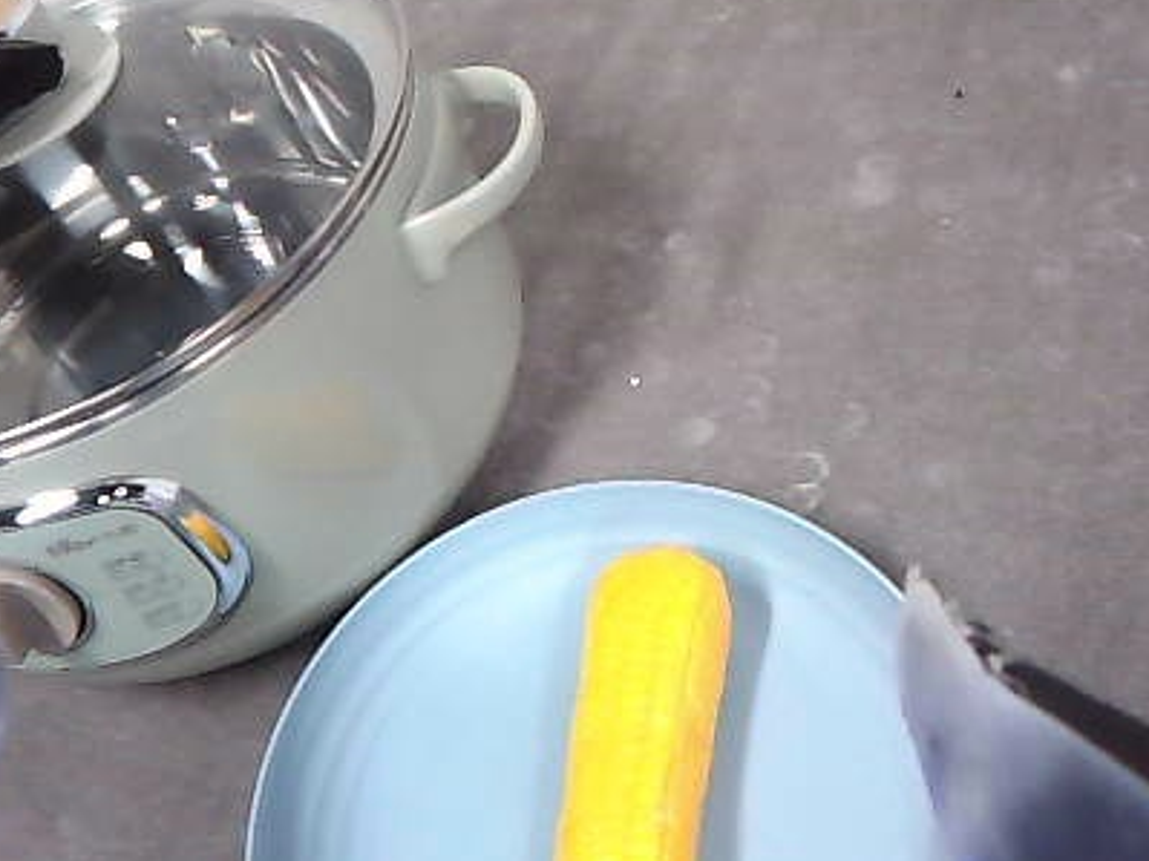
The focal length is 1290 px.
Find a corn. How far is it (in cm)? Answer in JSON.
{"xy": [646, 784], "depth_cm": 32.8}
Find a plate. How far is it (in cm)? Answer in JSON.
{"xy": [384, 859], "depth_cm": 37.5}
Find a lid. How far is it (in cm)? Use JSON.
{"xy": [154, 223], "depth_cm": 51.0}
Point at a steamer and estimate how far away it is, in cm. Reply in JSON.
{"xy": [355, 398], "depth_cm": 37.5}
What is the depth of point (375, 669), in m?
0.407
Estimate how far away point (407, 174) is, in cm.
37.5
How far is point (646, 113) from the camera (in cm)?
56.4
